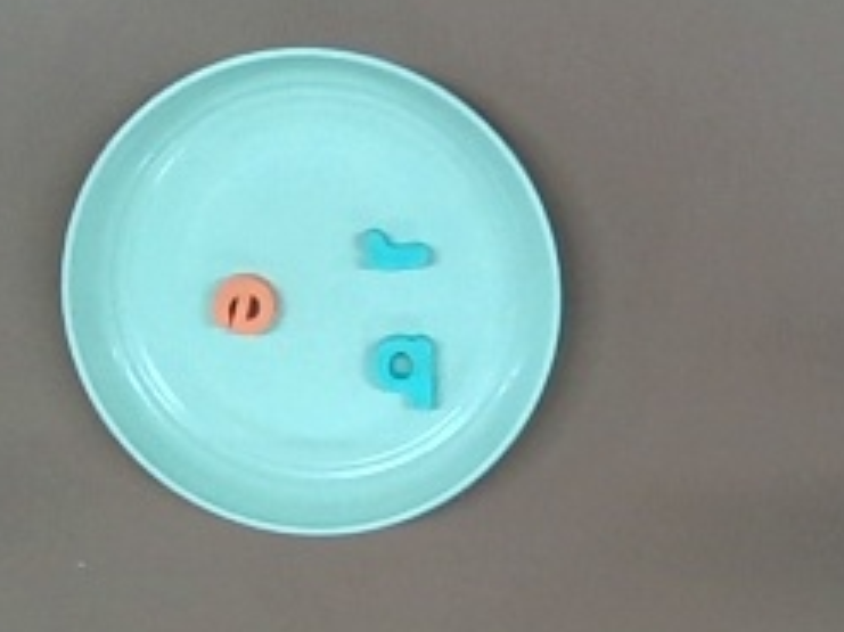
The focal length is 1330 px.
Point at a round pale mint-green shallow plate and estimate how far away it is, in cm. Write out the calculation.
Position in the image: (264, 162)
Opposite edges: (63, 292), (558, 292)
Size in pixels = 558 - 63 = 495 px
Actual size ≈ 19.8 cm
Depth = focal length * actual size / size in pixels = 1330 * 19.8 / 495 = 53.2 cm
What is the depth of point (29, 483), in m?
0.57
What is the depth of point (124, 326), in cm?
54.4
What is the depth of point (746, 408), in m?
0.56
